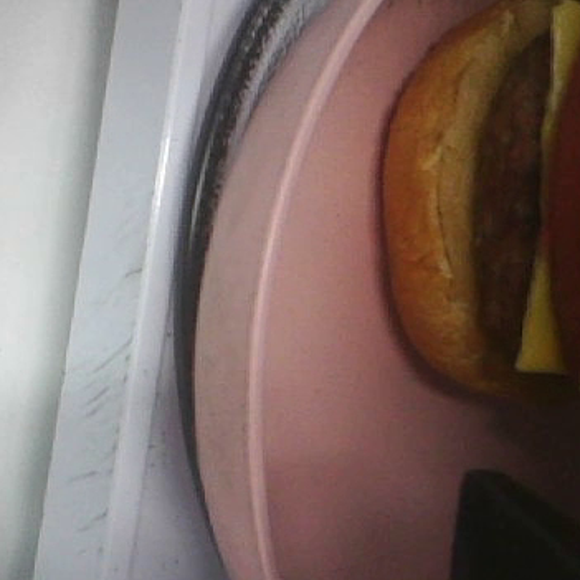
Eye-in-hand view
Q1. Where would you grab the burger located at x=509, y=195, its left or right side, to pull it out toward the nearest side edge of the image?
A1. Right.

Q2. If this photo were flipped top to bottom, which half would the burger located at x=509, y=195 appear in, right or left?
A2. Right.

